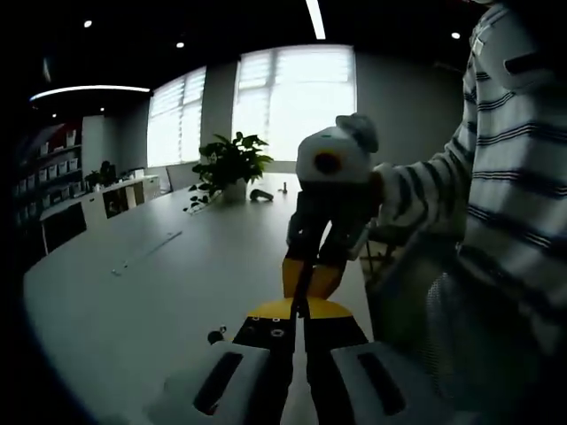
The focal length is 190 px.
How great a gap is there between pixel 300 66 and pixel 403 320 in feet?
9.78

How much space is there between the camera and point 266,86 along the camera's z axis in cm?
226.7

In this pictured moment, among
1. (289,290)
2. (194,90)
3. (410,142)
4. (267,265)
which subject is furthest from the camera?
(194,90)

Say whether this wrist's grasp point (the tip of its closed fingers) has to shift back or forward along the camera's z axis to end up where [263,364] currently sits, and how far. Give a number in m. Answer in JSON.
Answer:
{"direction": "back", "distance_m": 0.065}

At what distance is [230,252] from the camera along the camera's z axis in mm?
468

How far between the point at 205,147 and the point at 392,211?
892 mm

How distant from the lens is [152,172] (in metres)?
3.14

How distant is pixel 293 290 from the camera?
147mm

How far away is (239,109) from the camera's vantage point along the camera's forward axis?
2447 mm

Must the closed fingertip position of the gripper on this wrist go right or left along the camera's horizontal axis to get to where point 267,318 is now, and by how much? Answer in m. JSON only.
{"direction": "left", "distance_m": 0.019}

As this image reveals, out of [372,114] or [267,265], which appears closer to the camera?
[267,265]

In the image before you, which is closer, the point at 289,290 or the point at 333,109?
the point at 289,290

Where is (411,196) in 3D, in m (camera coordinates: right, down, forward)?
(0.158, -0.029, 0.225)

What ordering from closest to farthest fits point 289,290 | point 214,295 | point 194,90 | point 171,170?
1. point 289,290
2. point 214,295
3. point 171,170
4. point 194,90

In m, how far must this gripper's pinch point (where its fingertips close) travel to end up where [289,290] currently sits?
0.04

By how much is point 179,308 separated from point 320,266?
11.28 inches

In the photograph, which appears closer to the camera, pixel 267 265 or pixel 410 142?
pixel 267 265

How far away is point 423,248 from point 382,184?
0.13m

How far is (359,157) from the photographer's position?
0.16m

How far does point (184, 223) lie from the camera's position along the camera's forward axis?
63.6cm

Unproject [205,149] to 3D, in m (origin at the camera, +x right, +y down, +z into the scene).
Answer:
(-0.460, -0.339, 0.818)

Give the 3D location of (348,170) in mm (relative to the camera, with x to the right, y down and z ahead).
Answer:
(47, -42, 164)

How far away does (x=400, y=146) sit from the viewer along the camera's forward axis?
2108mm

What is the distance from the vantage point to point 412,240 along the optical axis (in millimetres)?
282

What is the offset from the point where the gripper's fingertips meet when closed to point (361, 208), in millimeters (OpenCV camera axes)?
(60, -67, 63)

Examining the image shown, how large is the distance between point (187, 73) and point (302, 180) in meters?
4.09

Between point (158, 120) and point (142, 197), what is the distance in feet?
5.92
